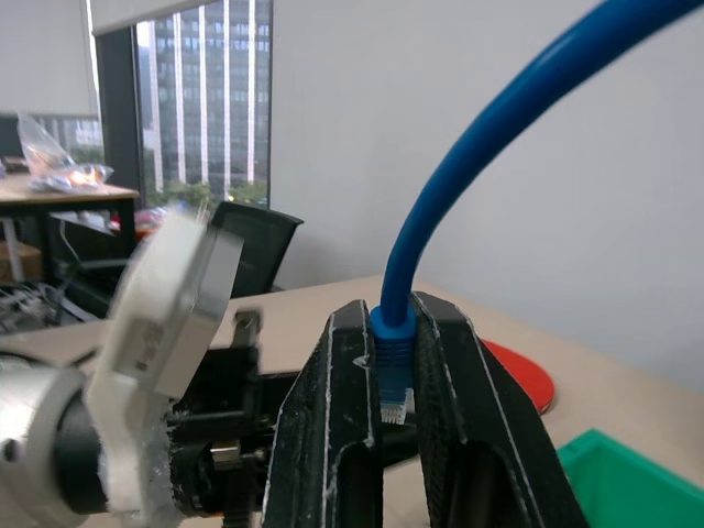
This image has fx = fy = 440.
(1) From the camera, how far is point (633, 484), in cm?
Solution: around 28.4 cm
(2) Nearer to camera: point (570, 406), or point (424, 464)?
Solution: point (424, 464)
(3) When you look at this picture and think about how far things are from the camera, which would you say is nearer, point (142, 482) or point (358, 399)?
Solution: point (358, 399)
